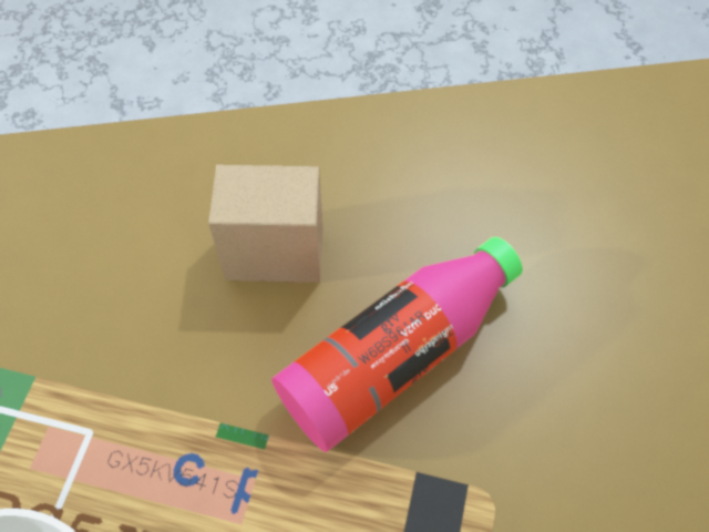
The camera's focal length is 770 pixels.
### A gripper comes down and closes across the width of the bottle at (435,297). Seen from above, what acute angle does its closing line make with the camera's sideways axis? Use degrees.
50

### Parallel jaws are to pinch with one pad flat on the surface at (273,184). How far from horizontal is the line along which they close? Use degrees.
90

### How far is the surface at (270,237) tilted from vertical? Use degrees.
0

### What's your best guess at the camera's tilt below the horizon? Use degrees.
61

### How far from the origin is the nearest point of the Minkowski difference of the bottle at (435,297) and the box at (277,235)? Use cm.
4.5

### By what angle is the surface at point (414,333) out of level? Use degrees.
23

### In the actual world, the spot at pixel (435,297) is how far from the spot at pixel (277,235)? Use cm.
10.0

